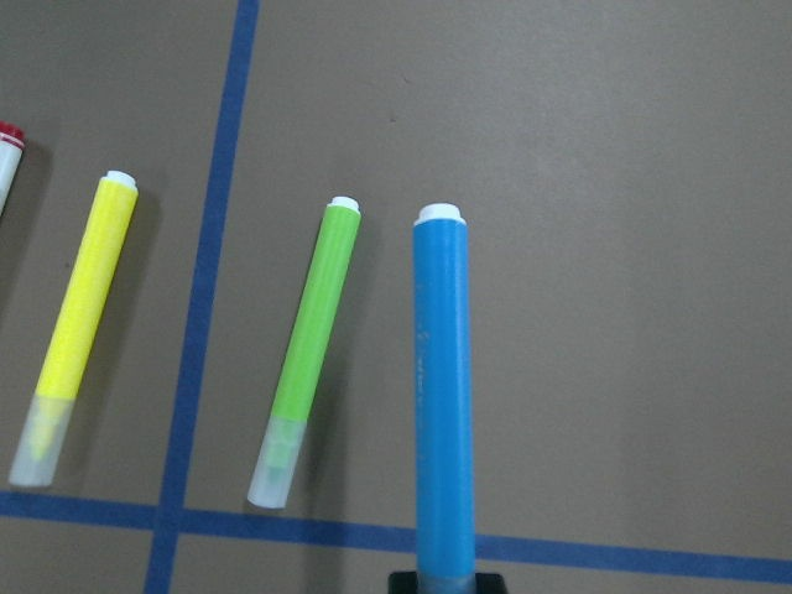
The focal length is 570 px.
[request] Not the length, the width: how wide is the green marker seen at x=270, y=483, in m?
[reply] 0.016 m
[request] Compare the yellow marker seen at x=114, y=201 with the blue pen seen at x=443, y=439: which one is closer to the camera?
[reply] The blue pen
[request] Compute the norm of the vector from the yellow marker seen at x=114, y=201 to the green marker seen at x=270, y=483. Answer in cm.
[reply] 14.3 cm
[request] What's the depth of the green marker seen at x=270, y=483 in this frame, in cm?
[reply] 24.7 cm
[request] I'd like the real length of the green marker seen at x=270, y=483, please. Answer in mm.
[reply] 141 mm
